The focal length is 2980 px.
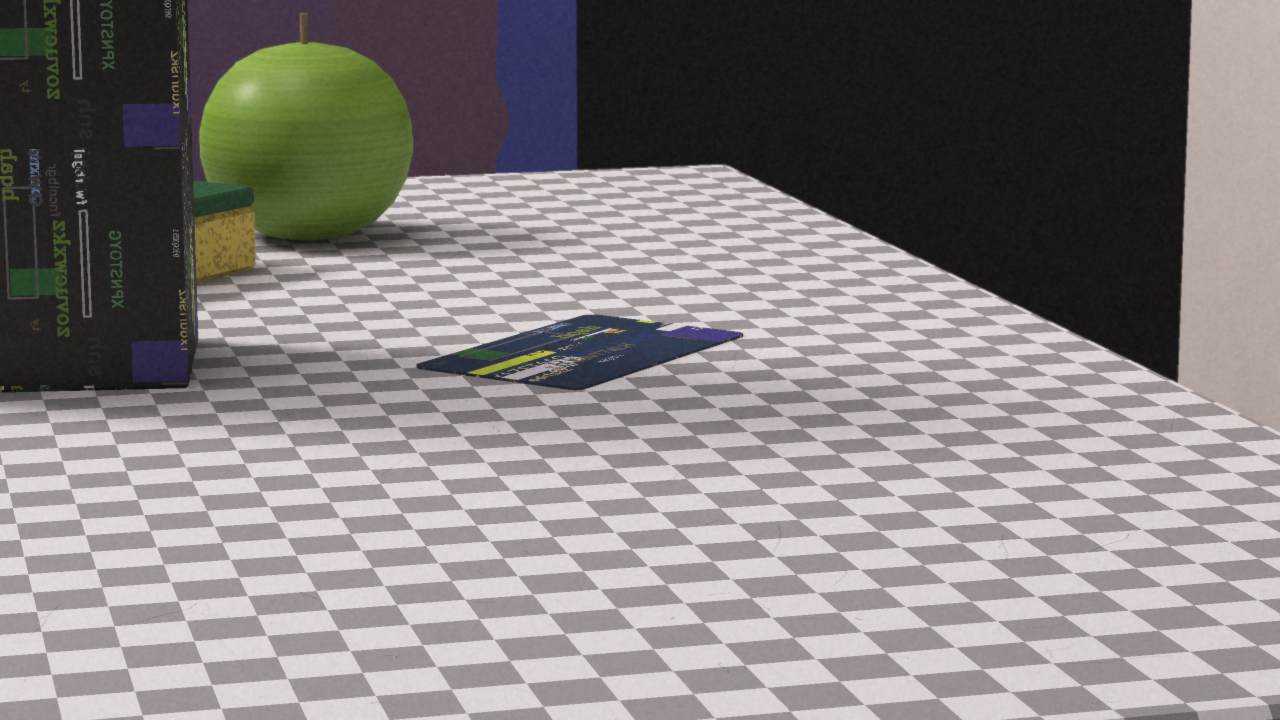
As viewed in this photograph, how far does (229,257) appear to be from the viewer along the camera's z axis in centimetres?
93.3

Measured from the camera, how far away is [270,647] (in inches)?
21.87

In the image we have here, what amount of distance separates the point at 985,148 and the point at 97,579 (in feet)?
12.396

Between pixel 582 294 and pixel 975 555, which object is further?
pixel 582 294

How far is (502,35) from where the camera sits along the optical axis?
1.446 metres

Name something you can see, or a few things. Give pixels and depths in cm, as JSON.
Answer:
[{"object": "card", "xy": [580, 351], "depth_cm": 81.7}]

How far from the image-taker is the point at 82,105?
757 mm

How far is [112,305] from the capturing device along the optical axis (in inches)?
30.24

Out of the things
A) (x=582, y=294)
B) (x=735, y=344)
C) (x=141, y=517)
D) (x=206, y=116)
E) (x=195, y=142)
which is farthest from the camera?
(x=195, y=142)

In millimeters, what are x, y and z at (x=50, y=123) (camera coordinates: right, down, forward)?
(-150, -60, 757)

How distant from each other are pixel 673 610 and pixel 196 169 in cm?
88.1

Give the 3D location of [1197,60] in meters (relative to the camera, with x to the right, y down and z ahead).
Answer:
(0.229, -0.123, 1.224)

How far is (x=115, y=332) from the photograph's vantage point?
0.770m

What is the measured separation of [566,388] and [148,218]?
4.57 inches

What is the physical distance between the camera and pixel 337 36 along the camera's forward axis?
1.425 metres

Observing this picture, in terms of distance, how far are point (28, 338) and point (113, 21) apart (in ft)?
0.279

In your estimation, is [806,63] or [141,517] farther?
[806,63]

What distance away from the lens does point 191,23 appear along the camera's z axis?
1.406 meters
